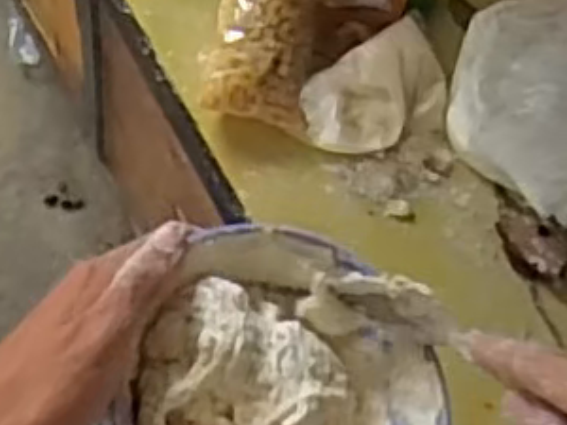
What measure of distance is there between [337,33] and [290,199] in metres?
0.133

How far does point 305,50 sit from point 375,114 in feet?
0.221

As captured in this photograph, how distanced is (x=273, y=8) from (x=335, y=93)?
76mm

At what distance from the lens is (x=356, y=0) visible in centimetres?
83.5

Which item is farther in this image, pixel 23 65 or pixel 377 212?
pixel 23 65

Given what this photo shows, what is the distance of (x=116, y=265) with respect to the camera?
47.5 cm

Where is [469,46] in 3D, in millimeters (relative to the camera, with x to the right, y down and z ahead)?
(135, -123, 834)

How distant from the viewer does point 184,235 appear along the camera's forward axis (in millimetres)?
479

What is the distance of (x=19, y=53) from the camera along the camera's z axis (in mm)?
1558

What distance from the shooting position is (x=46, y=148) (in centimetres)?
151.8

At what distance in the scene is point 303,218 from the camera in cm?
80.6

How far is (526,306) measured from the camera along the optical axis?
80.5cm

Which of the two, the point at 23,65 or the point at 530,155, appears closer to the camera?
the point at 530,155

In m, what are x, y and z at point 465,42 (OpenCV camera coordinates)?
(0.134, -0.127, 0.842)

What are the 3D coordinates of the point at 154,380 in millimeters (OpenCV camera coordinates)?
(-56, 72, 481)

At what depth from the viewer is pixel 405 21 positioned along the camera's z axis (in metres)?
0.834

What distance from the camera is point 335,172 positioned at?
0.811 meters

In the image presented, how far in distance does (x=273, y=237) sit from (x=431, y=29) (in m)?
0.402

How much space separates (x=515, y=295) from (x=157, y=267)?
0.399 m

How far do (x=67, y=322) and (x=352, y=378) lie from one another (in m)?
0.143
